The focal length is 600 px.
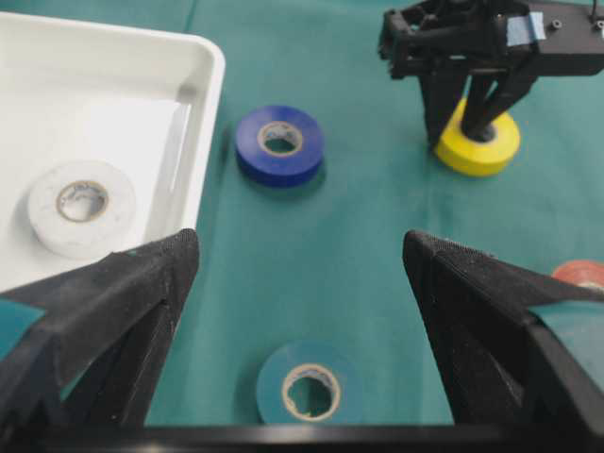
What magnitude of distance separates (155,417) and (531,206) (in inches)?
13.63

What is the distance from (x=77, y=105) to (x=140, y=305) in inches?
16.96

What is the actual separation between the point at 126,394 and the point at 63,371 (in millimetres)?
35

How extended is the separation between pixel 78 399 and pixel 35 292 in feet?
0.096

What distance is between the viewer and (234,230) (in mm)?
466

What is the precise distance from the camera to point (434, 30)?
397 mm

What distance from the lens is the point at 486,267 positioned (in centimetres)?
12.4

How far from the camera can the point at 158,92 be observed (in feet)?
1.735

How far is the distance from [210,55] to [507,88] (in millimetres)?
238

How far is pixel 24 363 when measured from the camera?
3.52 inches

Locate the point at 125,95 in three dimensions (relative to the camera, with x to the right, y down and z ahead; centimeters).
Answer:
(-14.6, -11.0, 52.3)

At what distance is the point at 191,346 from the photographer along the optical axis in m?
0.414

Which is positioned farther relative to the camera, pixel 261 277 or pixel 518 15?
pixel 261 277

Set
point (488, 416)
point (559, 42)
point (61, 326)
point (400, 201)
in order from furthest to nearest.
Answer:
1. point (400, 201)
2. point (559, 42)
3. point (488, 416)
4. point (61, 326)

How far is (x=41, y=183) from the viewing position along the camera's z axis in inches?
17.33

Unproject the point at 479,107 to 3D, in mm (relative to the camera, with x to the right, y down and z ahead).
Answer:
(146, -91, 472)

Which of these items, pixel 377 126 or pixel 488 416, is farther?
pixel 377 126

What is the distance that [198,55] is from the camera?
1.675ft

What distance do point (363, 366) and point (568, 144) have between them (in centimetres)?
29.8

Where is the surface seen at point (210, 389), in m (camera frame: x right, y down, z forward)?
(-0.055, 0.112, 0.400)

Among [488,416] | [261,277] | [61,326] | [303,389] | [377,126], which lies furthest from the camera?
[377,126]

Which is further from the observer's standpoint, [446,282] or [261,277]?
[261,277]

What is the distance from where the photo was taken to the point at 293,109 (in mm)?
513
